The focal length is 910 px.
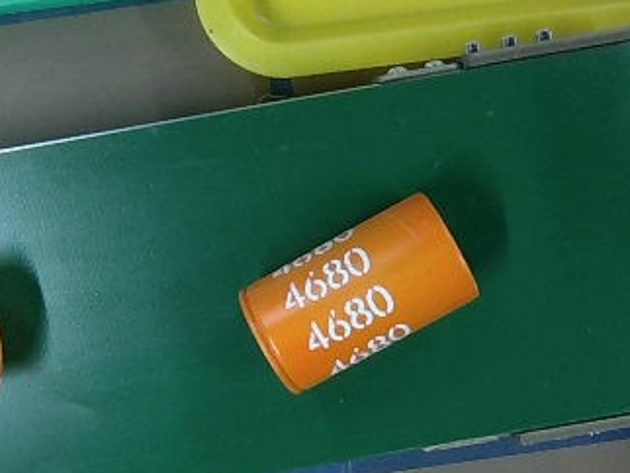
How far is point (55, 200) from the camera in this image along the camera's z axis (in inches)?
14.44

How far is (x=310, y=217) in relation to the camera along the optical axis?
1.212ft

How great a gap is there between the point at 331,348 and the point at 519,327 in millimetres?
86

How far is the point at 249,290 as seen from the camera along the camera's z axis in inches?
13.72

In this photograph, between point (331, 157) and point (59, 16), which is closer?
point (331, 157)

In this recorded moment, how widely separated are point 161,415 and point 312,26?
188mm

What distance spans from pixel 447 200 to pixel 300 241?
62 millimetres

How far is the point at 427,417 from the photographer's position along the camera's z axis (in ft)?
1.235

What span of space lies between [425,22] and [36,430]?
244mm

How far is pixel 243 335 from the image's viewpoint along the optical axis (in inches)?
14.68

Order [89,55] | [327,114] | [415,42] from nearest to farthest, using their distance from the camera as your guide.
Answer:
1. [327,114]
2. [415,42]
3. [89,55]

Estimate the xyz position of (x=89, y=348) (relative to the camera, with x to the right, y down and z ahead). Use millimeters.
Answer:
(-93, 46, 373)

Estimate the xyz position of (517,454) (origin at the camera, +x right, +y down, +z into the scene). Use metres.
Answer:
(0.103, 0.110, 0.454)

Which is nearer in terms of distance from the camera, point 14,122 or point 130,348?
point 130,348

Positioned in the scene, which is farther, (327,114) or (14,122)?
(14,122)

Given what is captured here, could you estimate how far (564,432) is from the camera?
381mm

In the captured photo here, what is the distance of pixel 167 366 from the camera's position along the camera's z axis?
373mm

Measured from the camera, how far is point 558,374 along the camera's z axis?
14.79 inches

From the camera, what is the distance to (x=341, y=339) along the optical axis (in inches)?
13.34

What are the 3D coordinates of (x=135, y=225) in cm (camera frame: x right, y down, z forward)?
(-7.2, -0.4, 36.8)

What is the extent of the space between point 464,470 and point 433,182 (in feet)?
0.545

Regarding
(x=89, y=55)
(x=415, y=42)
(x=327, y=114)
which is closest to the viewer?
(x=327, y=114)

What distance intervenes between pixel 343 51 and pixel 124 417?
0.182 m
